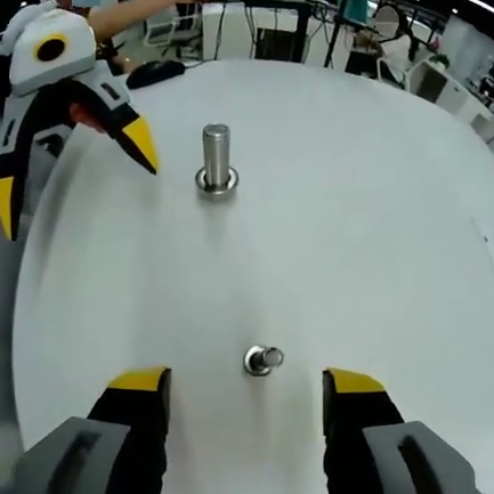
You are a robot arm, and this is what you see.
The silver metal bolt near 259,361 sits 15cm from the camera.
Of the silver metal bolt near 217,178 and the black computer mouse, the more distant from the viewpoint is the black computer mouse.
